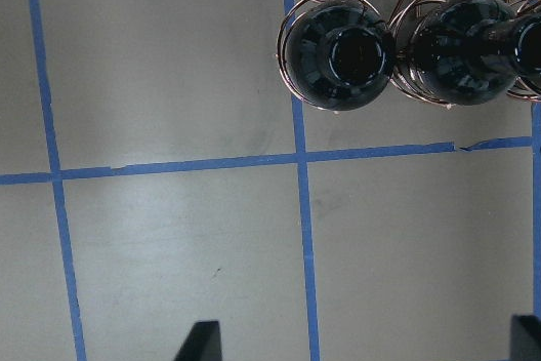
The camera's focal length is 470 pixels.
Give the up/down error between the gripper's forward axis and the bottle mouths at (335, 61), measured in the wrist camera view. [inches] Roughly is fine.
Up: 4 inches

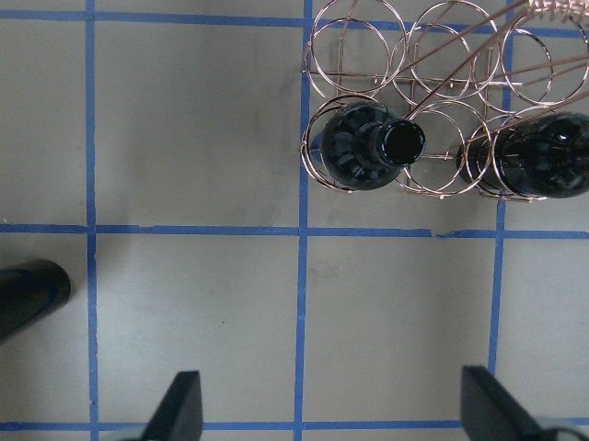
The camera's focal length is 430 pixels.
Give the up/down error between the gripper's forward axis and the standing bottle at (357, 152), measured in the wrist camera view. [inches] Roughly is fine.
Up: 4 inches

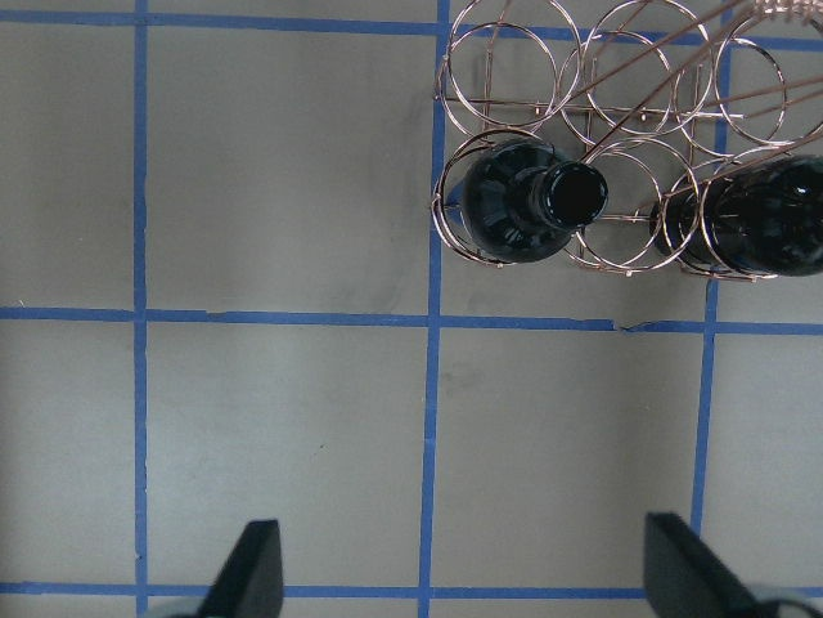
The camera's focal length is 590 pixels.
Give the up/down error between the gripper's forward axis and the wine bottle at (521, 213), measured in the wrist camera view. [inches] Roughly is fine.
Up: 4 inches

